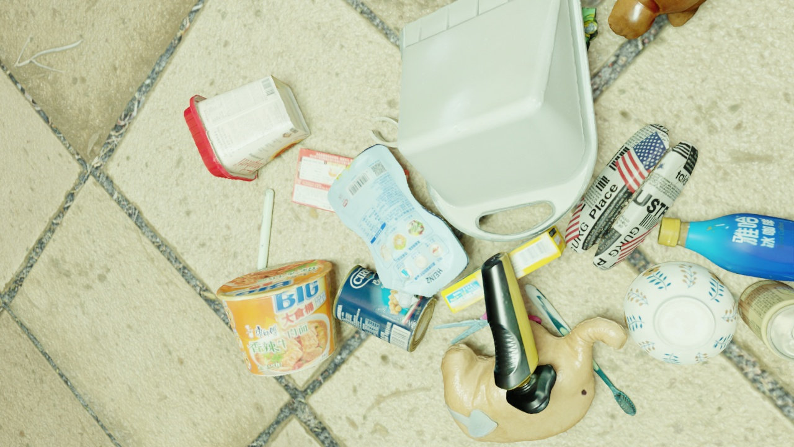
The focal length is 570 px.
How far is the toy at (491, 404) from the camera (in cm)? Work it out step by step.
Opposite edges: (441, 361), (625, 343)
Real size ~ 21.4 cm
Size in the image = sqrt((625 - 441)**2 + (361 - 343)**2) = 185 px
Depth = focal length * real size / size in the image = 570 * 21.4 / 185 = 65.9 cm
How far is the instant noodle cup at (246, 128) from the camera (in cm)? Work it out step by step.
Opposite edges: (197, 149), (298, 104)
Real size ~ 14.5 cm
Size in the image = sqrt((298 - 197)**2 + (149 - 104)**2) = 111 px
Depth = focal length * real size / size in the image = 570 * 14.5 / 111 = 74.5 cm
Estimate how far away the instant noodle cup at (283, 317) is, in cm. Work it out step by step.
Opposite edges: (218, 297), (332, 297)
Real size ~ 14.9 cm
Size in the image = 332 - 218 = 114 px
Depth = focal length * real size / size in the image = 570 * 14.9 / 114 = 74.5 cm
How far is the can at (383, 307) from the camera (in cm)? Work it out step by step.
Opposite edges: (338, 289), (427, 328)
Real size ~ 12.3 cm
Size in the image = sqrt((427 - 338)**2 + (328 - 289)**2) = 97 px
Depth = focal length * real size / size in the image = 570 * 12.3 / 97 = 72.3 cm
